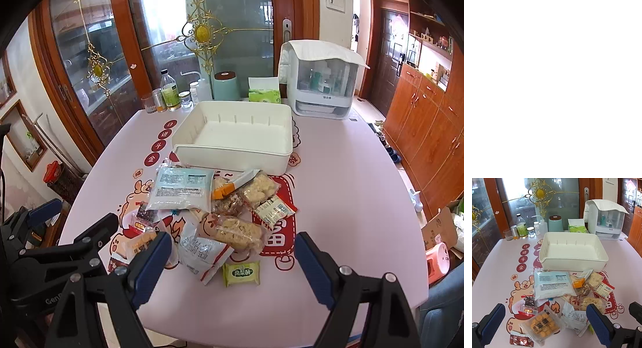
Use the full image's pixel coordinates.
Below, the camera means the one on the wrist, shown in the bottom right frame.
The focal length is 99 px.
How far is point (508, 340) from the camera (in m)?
0.28
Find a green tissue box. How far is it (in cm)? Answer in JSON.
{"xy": [577, 228], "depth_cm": 61.2}
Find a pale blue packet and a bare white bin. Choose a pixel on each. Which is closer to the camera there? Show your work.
Pale blue packet: pixel (552, 284), depth: about 35.6 cm
Bare white bin: pixel (573, 262), depth: about 39.7 cm
Compare the depths: 35.6 < 39.7
Answer: pale blue packet
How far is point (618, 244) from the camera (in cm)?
55.7
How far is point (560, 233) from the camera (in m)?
0.54
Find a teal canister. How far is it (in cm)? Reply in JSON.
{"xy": [555, 223], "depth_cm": 60.8}
